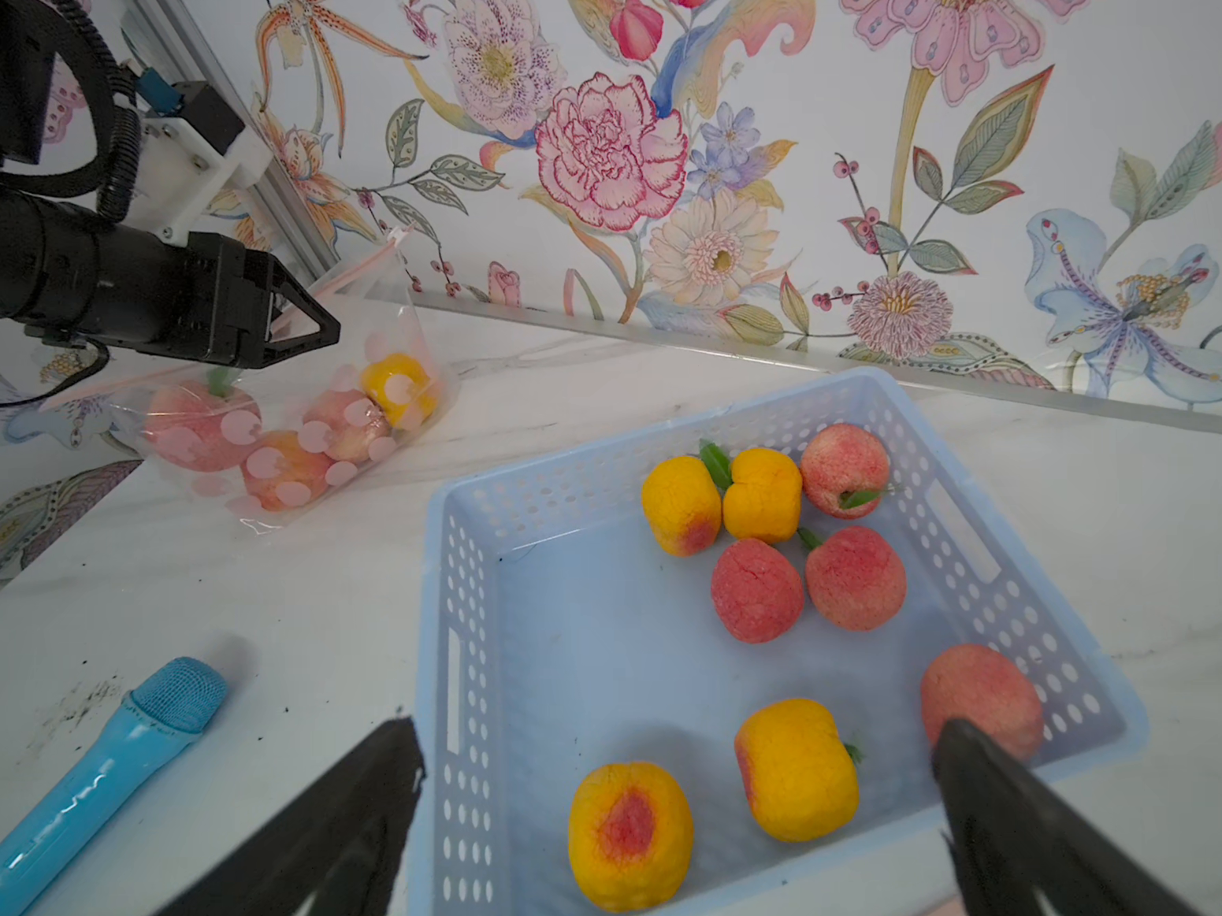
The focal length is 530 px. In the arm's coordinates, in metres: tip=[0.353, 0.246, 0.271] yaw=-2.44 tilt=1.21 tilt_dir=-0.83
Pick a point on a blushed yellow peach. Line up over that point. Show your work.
Blushed yellow peach: pixel (631, 836)
Spot straight below the gripper: (713, 881)
Offset right in the picture ≈ -0.038 m
Offset up in the picture ≈ 0.017 m
Picture right, in the arm's axes = (cos(yaw), sin(yaw)) = (cos(-2.44), sin(-2.44)) = (-0.764, -0.645)
Picture up, in the arm's axes = (-sin(yaw), cos(yaw)) = (0.645, -0.764)
Move = offset right × picture right + offset up × picture up = -0.038 × (-0.764, -0.645) + 0.017 × (0.645, -0.764) = (0.040, 0.012) m
Goal = tip + move = (0.353, 0.246) + (0.040, 0.012) = (0.393, 0.258) m
Length of the move = √(0.040² + 0.012²) = 0.042 m
Already lined up (within 0.02 m)? 0.042 ≥ 0.02, so no
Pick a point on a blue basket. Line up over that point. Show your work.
Blue basket: pixel (456, 572)
Spot straight below the gripper: (713, 881)
Offset right in the picture ≈ -0.162 m
Offset up in the picture ≈ 0.151 m
Picture right, in the arm's axes = (cos(yaw), sin(yaw)) = (cos(-2.44), sin(-2.44)) = (-0.764, -0.645)
Picture up, in the arm's axes = (-sin(yaw), cos(yaw)) = (0.645, -0.764)
Move = offset right × picture right + offset up × picture up = -0.162 × (-0.764, -0.645) + 0.151 × (0.645, -0.764) = (0.221, -0.011) m
Goal = tip + move = (0.353, 0.246) + (0.221, -0.011) = (0.574, 0.235) m
Length of the move = √(0.221² + (-0.011)²) = 0.221 m
Already lined up (within 0.02 m)? 0.221 ≥ 0.02, so no
